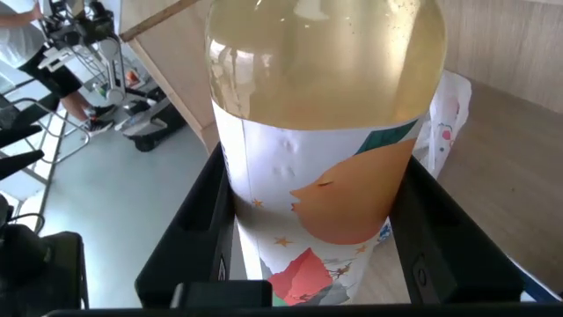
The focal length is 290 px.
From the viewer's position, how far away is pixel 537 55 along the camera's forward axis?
0.358 meters

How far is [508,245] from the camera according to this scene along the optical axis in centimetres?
32.3

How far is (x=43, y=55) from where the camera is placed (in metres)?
2.116

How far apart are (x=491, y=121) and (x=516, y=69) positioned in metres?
0.084

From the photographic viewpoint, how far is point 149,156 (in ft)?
6.831

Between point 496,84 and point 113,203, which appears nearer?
point 496,84

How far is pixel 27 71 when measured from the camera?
6.906 feet

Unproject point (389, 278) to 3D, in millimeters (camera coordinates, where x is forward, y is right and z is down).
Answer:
(341, 130, 145)

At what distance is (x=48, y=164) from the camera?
2533 mm

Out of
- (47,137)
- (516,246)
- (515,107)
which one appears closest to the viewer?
(516,246)

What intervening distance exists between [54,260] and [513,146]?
73.3 centimetres

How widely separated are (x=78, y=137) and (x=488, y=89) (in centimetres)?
320.0

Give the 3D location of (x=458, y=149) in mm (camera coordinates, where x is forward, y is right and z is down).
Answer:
(429, 268, -12)

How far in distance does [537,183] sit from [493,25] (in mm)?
217

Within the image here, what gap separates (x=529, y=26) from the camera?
351mm

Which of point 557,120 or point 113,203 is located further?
point 113,203

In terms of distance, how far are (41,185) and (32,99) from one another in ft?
2.386

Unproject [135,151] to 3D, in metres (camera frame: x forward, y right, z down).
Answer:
(2.184, -1.102, -0.041)

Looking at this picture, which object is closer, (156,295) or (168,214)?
(156,295)

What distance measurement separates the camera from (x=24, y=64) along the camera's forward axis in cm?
208.4

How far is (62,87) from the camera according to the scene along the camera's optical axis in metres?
2.242

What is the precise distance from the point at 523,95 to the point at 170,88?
641mm

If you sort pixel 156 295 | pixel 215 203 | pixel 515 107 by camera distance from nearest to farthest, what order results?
pixel 156 295 → pixel 215 203 → pixel 515 107
